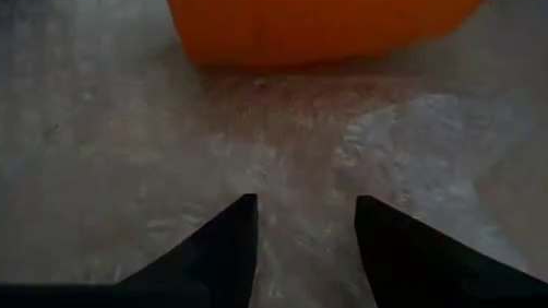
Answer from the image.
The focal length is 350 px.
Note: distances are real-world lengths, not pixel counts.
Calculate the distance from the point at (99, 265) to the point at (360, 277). 7.7 cm
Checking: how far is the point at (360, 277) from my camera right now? 11.0 cm
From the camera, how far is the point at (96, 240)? 10.3 cm
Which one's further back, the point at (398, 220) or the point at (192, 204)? The point at (192, 204)
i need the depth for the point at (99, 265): 9.9 cm
